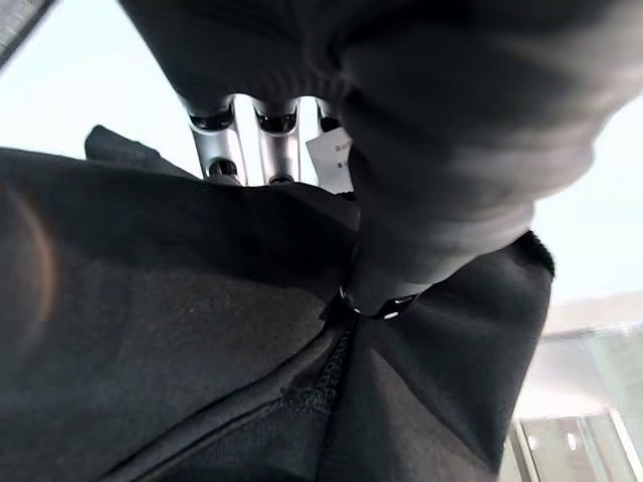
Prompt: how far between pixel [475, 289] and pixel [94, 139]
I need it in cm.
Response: 19.5 centimetres

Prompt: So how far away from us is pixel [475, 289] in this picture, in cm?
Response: 11.4 centimetres

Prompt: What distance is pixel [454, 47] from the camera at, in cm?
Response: 4.3 centimetres

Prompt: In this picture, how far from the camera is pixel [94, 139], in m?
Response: 0.163 metres

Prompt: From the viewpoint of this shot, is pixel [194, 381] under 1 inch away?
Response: nope

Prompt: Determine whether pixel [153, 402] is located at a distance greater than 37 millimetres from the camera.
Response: yep

